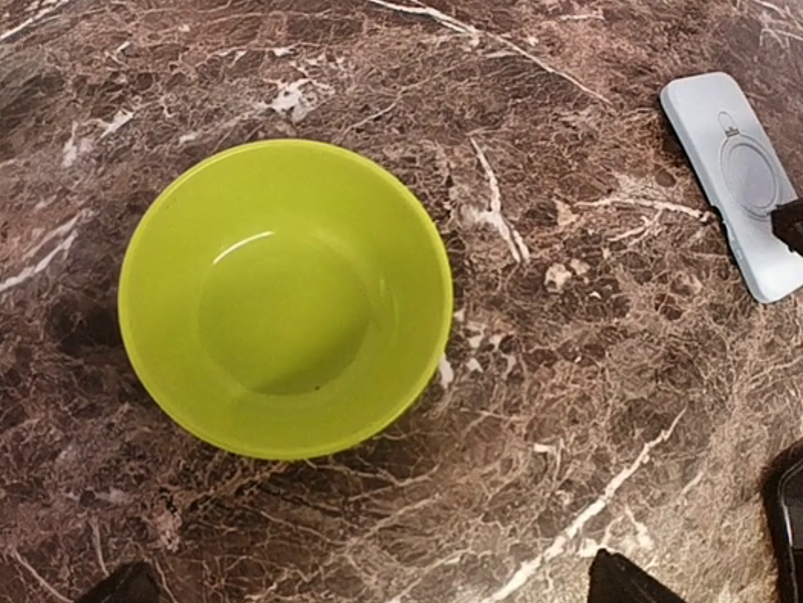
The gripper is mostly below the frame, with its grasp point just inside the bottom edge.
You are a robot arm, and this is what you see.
For the gripper to line up with the green bowl near 286,294, what vertical move in the end effector's frame is needed? Reply in plain English.

From the hand camera's perspective, the green bowl near 286,294 is offset from the gripper centerline by 1.1cm up.

How far laterally do the gripper fingers have to travel to be aligned with the green bowl near 286,294? Reply in plain English.

The side offset from the fingertips to the green bowl near 286,294 works out to 3.4cm to the left.

After going 20cm forward, am I still short of the green bowl near 286,294? Answer yes or no.

no

